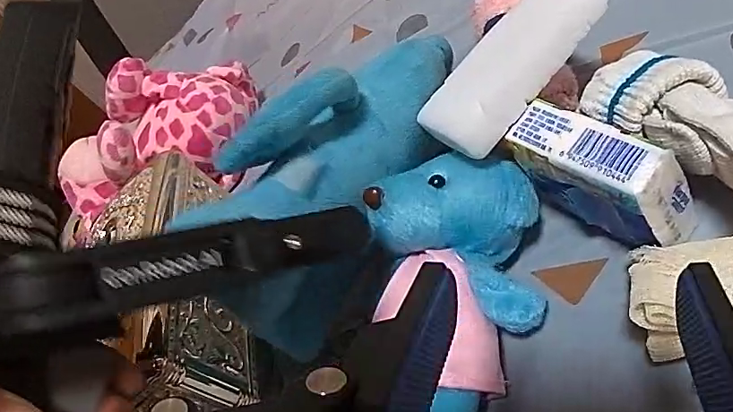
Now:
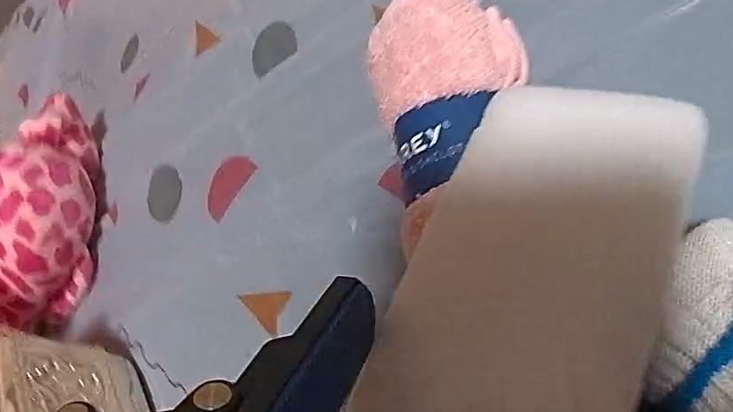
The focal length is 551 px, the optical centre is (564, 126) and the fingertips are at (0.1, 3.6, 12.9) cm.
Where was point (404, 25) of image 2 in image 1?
out of view
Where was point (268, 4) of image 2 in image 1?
[408, 9]
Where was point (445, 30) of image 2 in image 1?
out of view
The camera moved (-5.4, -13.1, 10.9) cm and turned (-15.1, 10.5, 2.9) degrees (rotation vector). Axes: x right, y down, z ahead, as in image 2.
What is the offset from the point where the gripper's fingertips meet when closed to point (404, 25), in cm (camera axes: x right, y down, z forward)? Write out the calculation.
Match in image 1: out of view, so can't triangulate
Depth ≈ 17.5 cm
Right of the camera ≈ -5.3 cm
Down from the camera ≈ -3.4 cm
Offset = (right, down, depth) − fingertips = (-5.3, -3.4, 17.5) − (0.1, 3.6, 12.9) = (-5.4, -7.0, 4.6) cm
Would the fingertips close on that exact spot? no
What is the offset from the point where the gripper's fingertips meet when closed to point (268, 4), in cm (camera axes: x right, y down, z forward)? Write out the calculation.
Match in image 1: (408, 9)
Lens distortion: significant, but it mostly cancels in the depth
Without the rotation = (408, 9) rotated by (15.1, -10.5, -2.9) degrees = (257, -160)
Disparity in y = -160 − 4 = -164 px
Pixels from centre = -160 − 126 = -286 px
Depth = (focal length × move down − pixels from centre × move ahead) ÷ disparity = (551 × (-13.1) − (-286) × 10.9) ÷ (-164) = (-7218.1 − (-3117.4)) ÷ (-164) = -4100.7 ÷ (-164) = 25.0 cm
Right of the camera ≈ -15.3 cm
Down from the camera ≈ -6.3 cm
Offset = (right, down, depth) − fingertips = (-15.3, -6.3, 25.0) − (0.1, 3.6, 12.9) = (-15.4, -9.9, 12.1) cm
Would the fingertips close on that exact spot? no
